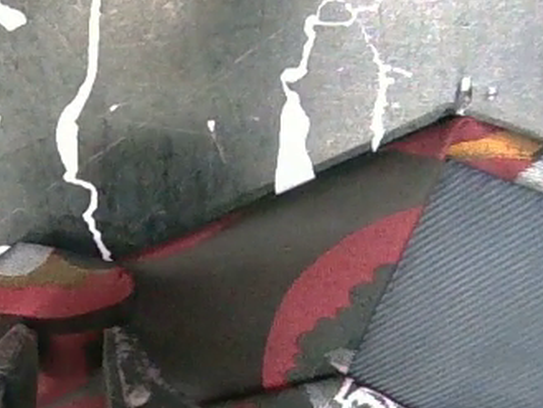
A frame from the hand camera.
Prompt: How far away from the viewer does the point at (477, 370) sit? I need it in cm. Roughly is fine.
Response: 15 centimeters

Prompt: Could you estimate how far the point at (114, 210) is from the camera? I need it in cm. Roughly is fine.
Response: 14 centimeters

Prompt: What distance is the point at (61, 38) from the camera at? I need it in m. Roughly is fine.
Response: 0.13 meters

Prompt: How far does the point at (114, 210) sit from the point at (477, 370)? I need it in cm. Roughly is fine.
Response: 8 centimeters

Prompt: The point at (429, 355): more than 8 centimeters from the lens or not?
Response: yes

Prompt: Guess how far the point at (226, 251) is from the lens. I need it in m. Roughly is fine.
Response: 0.14 meters

